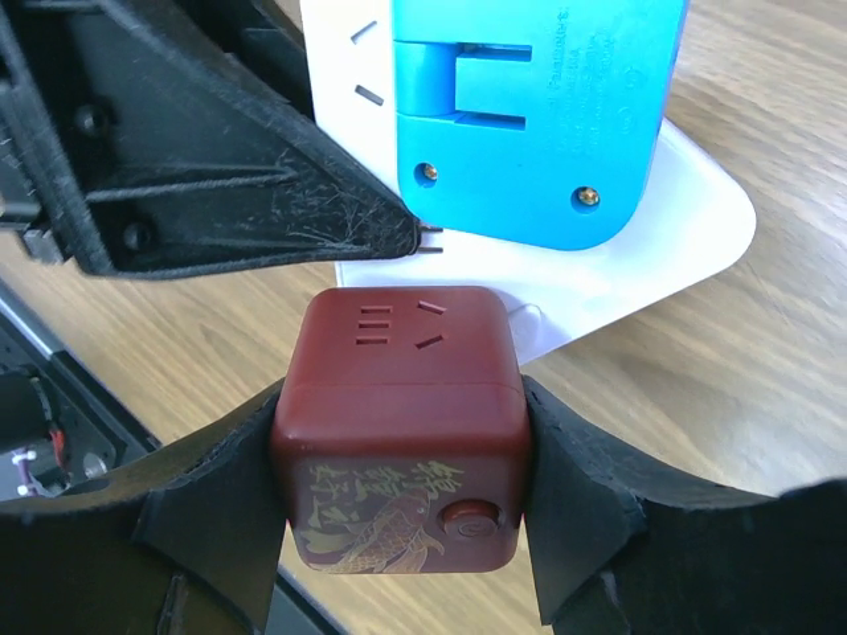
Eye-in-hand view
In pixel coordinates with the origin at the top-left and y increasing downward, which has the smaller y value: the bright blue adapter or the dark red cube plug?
the bright blue adapter

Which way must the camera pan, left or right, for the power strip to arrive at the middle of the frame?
right

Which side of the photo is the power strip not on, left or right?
left

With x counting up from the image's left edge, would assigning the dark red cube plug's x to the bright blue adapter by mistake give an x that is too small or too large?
too small

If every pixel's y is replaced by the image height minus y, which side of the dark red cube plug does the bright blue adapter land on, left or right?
right

